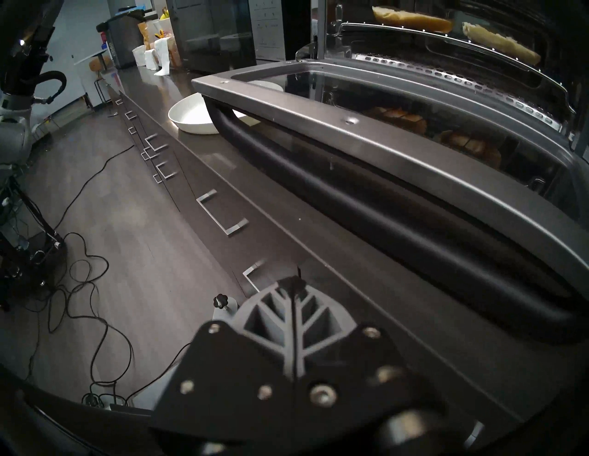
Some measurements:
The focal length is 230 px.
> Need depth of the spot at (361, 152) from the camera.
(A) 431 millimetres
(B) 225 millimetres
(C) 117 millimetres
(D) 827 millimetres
(C)
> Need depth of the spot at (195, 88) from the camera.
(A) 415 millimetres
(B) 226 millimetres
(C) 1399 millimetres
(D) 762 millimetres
(B)
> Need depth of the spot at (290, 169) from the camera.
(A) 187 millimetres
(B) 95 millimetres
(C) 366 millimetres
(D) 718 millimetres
(A)
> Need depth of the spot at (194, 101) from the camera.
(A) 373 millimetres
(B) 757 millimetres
(A)
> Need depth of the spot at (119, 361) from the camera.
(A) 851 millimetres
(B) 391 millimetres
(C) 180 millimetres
(A)
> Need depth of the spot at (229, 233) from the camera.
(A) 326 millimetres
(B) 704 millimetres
(A)
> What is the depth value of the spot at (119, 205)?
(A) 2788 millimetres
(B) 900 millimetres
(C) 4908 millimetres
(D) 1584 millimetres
(D)
